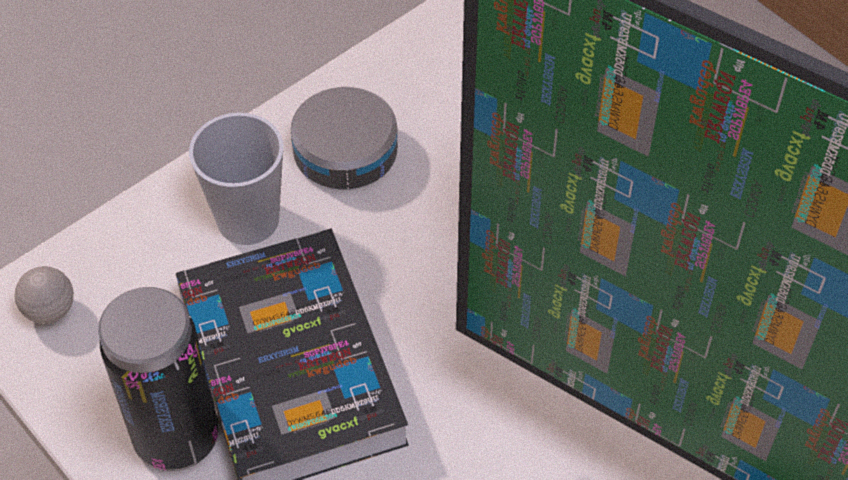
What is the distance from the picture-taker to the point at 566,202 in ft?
2.74

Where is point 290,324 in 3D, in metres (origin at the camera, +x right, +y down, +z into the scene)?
(-0.097, 0.061, 1.096)

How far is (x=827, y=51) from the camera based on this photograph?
7.606ft

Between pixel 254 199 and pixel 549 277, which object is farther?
pixel 254 199

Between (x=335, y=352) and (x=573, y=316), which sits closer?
(x=573, y=316)

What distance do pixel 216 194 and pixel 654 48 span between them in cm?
48.8

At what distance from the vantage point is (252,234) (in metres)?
1.16

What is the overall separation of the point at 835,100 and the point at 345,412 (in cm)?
49.3

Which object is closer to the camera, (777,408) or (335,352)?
(777,408)

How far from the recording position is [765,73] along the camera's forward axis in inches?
26.54

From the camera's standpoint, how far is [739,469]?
934 mm

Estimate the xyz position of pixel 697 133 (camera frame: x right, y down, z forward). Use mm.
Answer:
(132, -51, 730)

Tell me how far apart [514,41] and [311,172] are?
0.46m

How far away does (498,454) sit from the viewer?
107.1 cm

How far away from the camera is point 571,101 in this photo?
76.9 centimetres

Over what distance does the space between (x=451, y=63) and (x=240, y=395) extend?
0.37 metres

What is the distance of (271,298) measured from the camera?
110.9cm
